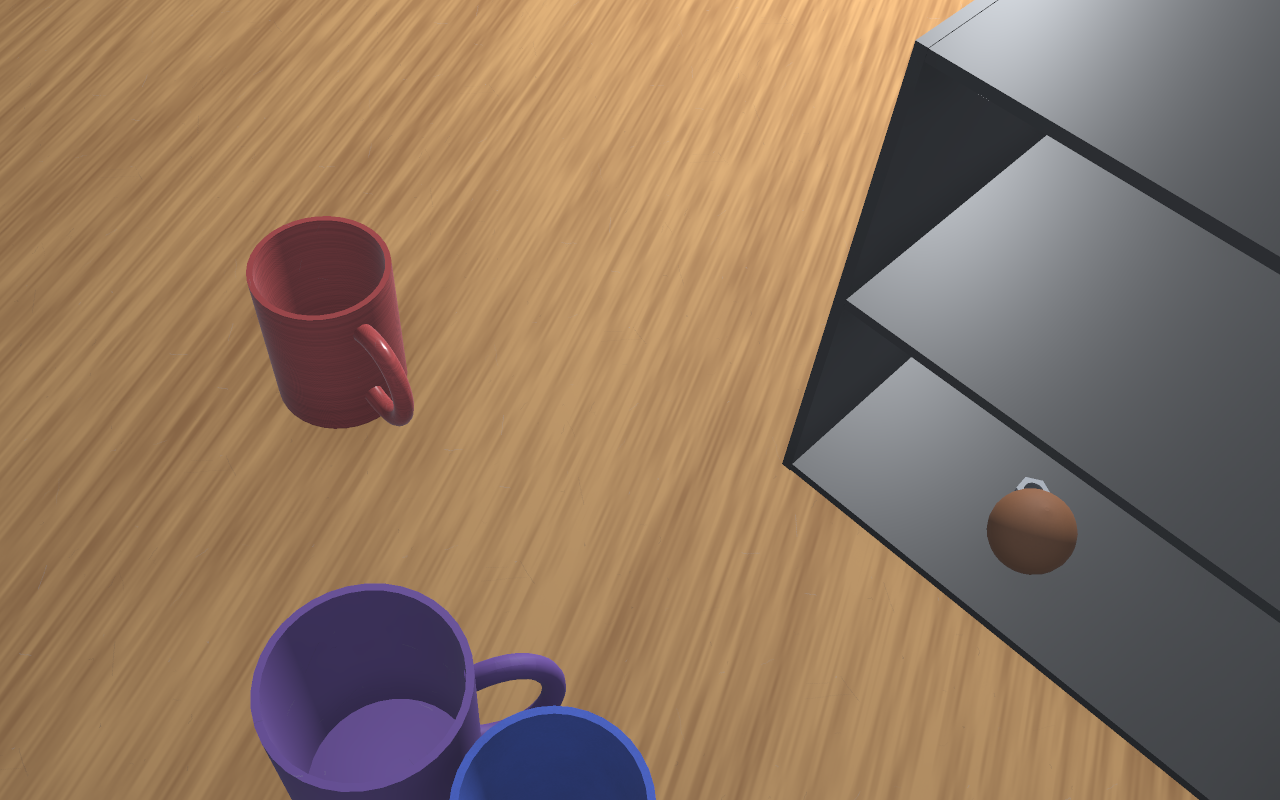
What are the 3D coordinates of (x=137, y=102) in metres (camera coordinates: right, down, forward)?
(-0.328, -0.194, 0.750)

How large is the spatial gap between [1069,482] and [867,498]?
11.3cm

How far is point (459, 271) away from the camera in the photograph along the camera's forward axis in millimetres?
683

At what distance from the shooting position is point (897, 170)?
0.453m

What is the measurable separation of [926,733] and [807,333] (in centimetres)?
24.2

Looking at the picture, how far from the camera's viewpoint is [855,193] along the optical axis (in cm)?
74.9

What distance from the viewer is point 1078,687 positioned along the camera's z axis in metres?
0.547

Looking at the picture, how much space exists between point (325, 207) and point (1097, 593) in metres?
0.492

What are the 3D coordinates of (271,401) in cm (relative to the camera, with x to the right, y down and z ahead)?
(-19.8, 0.1, 61.7)

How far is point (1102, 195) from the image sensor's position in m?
0.559

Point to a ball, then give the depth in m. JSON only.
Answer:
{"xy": [1032, 531], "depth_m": 0.552}

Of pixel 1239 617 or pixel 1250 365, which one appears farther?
pixel 1239 617

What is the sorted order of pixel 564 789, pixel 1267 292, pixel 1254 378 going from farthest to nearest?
1. pixel 1267 292
2. pixel 1254 378
3. pixel 564 789

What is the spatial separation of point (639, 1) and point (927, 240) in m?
0.416

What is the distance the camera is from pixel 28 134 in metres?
0.725

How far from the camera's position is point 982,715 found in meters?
0.541

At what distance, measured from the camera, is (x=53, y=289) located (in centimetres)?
65.2

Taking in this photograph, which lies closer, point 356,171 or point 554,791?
point 554,791
